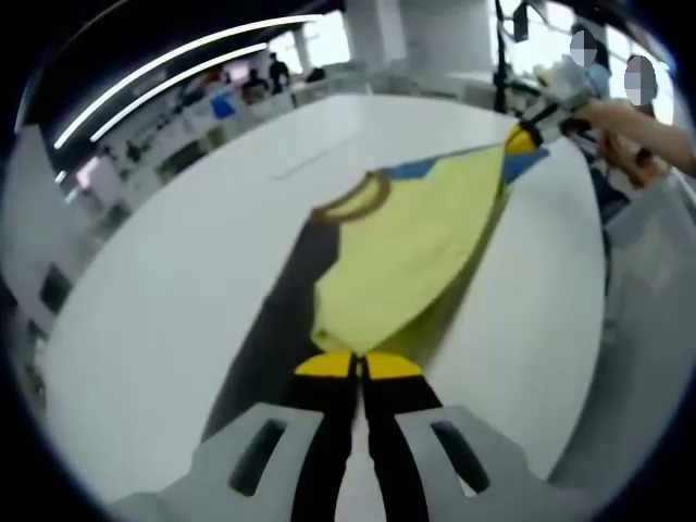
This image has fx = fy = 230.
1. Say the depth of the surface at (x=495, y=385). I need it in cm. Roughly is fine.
14
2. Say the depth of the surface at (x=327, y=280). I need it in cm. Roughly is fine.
24
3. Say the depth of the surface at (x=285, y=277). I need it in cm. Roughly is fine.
25
